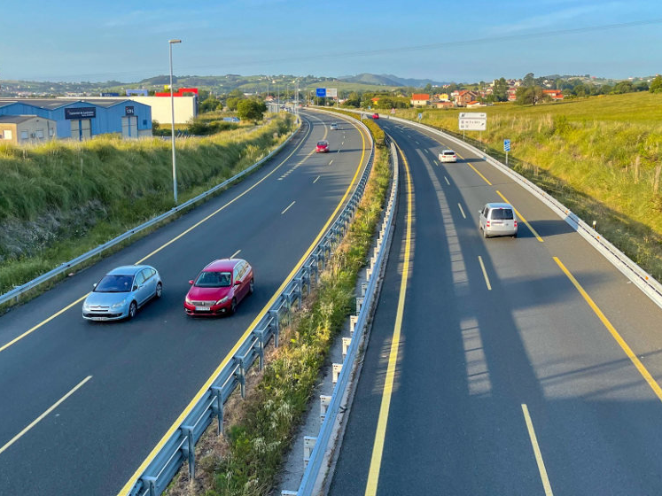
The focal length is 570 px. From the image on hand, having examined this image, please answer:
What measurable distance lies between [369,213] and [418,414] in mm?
18627

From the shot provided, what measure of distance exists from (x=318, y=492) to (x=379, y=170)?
35794 mm

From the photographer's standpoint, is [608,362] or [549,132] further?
[549,132]

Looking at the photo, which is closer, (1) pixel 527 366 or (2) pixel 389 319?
(1) pixel 527 366

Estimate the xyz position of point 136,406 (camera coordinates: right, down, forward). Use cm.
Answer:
(-393, 322, 1173)

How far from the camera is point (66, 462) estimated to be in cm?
993

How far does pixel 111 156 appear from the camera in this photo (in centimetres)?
3631

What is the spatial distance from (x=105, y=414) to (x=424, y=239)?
1557 cm

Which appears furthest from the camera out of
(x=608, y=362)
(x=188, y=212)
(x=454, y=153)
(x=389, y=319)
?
(x=454, y=153)

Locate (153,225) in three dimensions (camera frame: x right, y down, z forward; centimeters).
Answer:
(-865, -111, 2837)

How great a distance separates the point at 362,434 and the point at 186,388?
452cm

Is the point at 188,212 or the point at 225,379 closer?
the point at 225,379

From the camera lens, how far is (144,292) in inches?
698

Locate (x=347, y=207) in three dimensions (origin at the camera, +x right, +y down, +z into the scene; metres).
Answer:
(0.83, -1.95, 27.41)

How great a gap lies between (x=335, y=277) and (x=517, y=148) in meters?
50.3

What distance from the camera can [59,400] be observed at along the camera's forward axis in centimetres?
1209

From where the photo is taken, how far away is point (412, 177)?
43.2 meters

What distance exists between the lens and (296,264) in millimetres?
21693

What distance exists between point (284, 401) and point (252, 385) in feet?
6.18

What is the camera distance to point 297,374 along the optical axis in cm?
1192

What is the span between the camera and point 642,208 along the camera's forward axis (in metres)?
29.7

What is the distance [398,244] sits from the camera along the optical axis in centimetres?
2331

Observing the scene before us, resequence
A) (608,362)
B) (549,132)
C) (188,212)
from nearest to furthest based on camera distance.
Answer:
(608,362) → (188,212) → (549,132)
